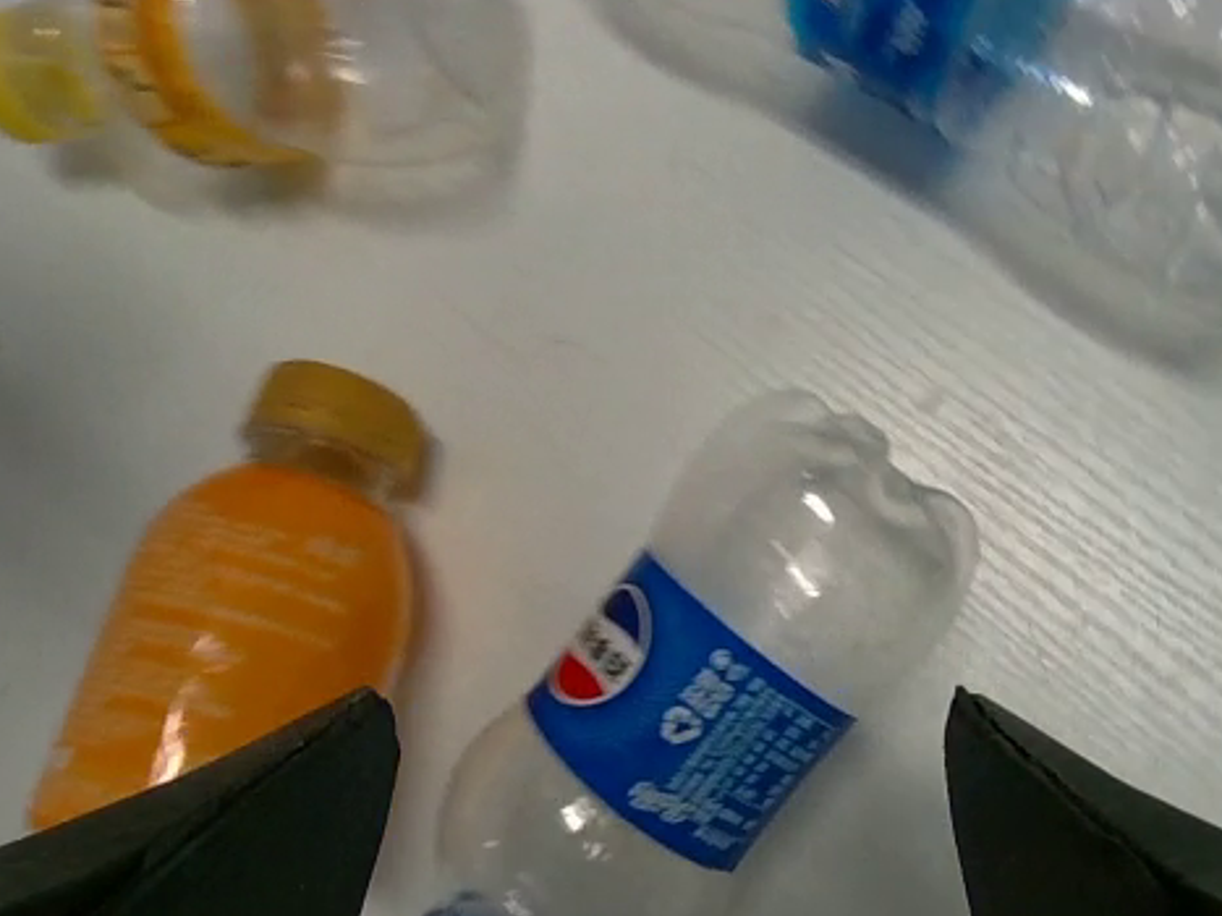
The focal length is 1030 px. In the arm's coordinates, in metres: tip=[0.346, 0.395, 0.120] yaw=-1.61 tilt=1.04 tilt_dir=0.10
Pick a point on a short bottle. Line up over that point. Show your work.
Short bottle: at (359, 85)
Spot straight below the gripper: (729, 724)
Offset right in the image ≈ -0.114 m
Offset up in the image ≈ 0.177 m
Image right, in the arm's axes = (cos(yaw), sin(yaw)) = (cos(-1.61), sin(-1.61)) = (-0.039, -0.999)
Image up, in the arm's axes = (-sin(yaw), cos(yaw)) = (0.999, -0.039)
Move = offset right * image right + offset up * image up = -0.114 * (-0.039, -0.999) + 0.177 * (0.999, -0.039) = (0.181, 0.107) m
New position = tip + move = (0.346, 0.395) + (0.181, 0.107) = (0.527, 0.502) m
Length of the move = sqrt(0.181^2 + 0.107^2) = 0.210 m
Lined up before moving (within 0.02 m)? 0.210 >= 0.02, so no
